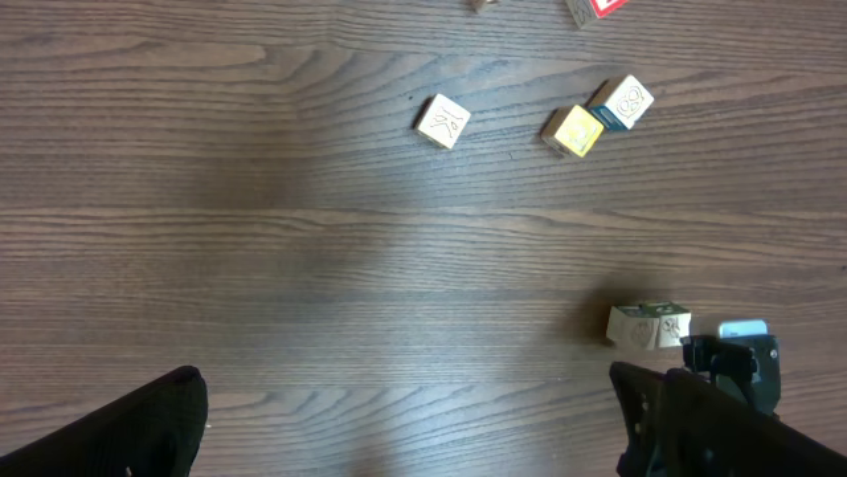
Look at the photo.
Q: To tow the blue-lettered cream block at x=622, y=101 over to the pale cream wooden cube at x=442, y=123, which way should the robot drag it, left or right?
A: left
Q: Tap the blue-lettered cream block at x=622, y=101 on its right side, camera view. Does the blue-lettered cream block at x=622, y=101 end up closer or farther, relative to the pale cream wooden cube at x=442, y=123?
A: closer
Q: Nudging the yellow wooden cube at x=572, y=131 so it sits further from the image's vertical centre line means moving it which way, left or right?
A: right
